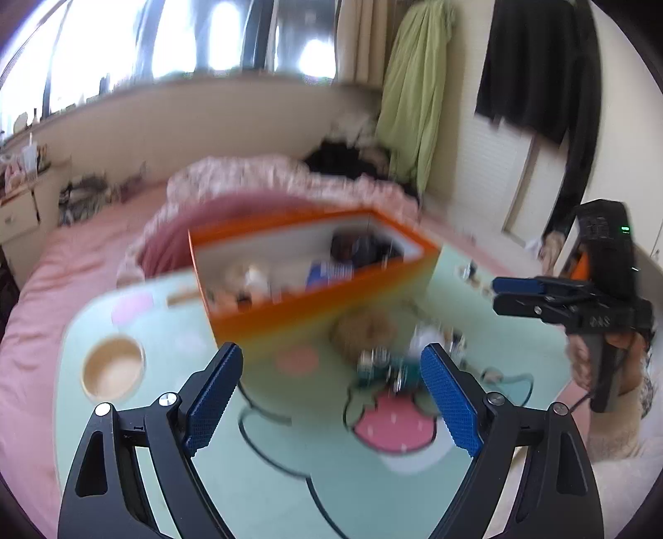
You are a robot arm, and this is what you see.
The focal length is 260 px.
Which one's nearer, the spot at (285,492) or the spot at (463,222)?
It's the spot at (285,492).
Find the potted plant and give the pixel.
I don't see any potted plant in this image.
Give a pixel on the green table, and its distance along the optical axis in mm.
(290,448), 141 mm
